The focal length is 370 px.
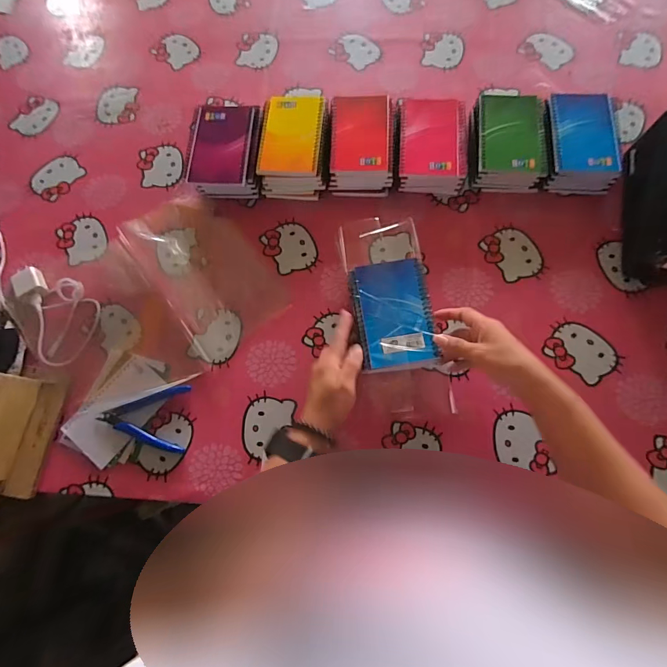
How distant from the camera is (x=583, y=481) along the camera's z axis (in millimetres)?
355

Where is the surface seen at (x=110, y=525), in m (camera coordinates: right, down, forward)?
(-0.727, 0.627, 1.208)

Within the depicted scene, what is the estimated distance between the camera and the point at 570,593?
383mm

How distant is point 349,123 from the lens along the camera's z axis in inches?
21.30

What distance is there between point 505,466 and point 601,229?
14.20 inches

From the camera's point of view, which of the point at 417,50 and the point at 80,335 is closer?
the point at 80,335

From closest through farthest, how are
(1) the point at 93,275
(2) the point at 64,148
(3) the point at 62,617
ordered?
(1) the point at 93,275 < (2) the point at 64,148 < (3) the point at 62,617

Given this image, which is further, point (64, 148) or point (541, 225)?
point (64, 148)

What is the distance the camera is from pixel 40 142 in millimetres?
617

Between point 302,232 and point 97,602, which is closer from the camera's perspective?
point 302,232

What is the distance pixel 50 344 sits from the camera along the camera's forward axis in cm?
50.7

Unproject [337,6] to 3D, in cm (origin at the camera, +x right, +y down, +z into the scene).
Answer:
(0.8, -59.0, 66.8)

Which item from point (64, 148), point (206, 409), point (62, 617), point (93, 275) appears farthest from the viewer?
point (62, 617)

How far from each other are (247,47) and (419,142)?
1.238 ft

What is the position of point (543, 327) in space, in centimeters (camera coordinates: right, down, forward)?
(28.1, -0.8, 49.6)

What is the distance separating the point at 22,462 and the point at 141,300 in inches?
9.91

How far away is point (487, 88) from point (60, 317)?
0.740 meters

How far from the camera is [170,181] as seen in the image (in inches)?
23.03

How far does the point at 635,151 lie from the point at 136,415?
2.537 ft

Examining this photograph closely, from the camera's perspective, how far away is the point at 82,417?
48.5cm

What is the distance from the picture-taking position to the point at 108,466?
18.68 inches

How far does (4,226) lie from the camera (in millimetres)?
575

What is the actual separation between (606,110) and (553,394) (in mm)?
442
